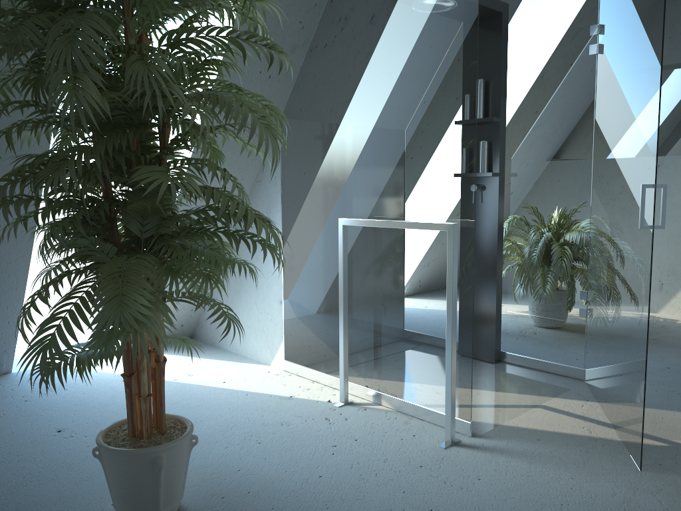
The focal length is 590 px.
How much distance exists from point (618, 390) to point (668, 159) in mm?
2861

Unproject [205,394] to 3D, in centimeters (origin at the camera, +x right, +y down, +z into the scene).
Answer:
(-66, 68, 288)

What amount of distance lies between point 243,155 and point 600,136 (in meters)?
1.78

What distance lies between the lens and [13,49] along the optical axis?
4.53ft

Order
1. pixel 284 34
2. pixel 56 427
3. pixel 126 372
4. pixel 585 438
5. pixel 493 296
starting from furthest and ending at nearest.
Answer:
pixel 493 296 → pixel 284 34 → pixel 56 427 → pixel 585 438 → pixel 126 372

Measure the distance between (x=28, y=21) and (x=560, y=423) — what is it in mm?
2365

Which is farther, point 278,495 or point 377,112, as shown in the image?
point 377,112

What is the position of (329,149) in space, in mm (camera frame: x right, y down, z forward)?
(-53, -511, 2839)

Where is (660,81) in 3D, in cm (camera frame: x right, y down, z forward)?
(104, -57, 192)

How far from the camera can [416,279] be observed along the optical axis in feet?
8.22

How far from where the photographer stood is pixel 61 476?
2066 mm

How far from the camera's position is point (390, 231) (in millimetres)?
2593

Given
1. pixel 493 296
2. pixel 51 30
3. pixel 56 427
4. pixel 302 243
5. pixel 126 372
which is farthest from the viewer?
pixel 493 296

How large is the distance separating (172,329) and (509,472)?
2429 millimetres

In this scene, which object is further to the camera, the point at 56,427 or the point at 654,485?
the point at 56,427

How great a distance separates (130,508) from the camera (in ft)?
5.69

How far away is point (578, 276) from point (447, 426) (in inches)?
48.2

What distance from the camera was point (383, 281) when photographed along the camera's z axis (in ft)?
8.69

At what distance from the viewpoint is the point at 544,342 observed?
319cm

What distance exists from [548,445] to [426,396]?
20.2 inches

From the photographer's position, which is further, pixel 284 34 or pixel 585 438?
pixel 284 34

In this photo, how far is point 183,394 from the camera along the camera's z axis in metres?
2.89

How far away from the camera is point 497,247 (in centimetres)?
329
